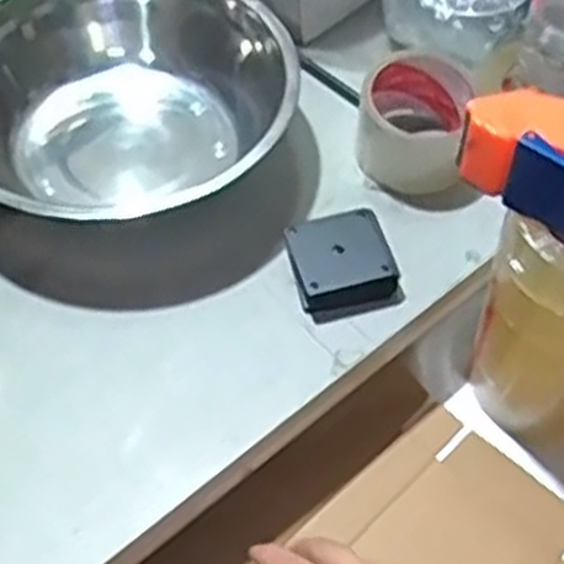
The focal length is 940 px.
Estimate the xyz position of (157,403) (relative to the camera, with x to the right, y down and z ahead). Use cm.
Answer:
(-7.9, 7.8, 60.3)

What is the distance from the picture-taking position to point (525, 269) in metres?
0.55

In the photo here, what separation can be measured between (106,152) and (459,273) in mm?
283

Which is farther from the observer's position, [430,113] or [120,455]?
[430,113]

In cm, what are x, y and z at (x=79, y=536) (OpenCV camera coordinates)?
(-11.8, 14.9, 55.0)

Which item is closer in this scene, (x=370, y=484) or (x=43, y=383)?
(x=43, y=383)

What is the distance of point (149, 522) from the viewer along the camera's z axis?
0.56 meters

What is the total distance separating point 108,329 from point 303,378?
0.13 meters

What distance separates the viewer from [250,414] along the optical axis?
607mm

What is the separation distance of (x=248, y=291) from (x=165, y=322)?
63 mm

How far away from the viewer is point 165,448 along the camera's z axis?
587 mm

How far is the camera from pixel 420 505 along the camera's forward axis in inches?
25.78

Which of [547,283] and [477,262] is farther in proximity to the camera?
[477,262]

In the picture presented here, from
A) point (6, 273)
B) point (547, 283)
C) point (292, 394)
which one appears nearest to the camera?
point (547, 283)

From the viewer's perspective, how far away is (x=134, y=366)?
0.62 metres

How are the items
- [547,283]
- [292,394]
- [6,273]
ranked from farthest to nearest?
[6,273]
[292,394]
[547,283]

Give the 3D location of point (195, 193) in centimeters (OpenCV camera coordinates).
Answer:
(-6.2, -6.3, 71.3)

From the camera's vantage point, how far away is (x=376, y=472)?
0.67 meters

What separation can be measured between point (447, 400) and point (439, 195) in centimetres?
15.4

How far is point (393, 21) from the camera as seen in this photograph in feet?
2.60

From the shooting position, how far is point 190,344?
2.075 ft

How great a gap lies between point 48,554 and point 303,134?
0.37m

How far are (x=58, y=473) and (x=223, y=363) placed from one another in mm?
126
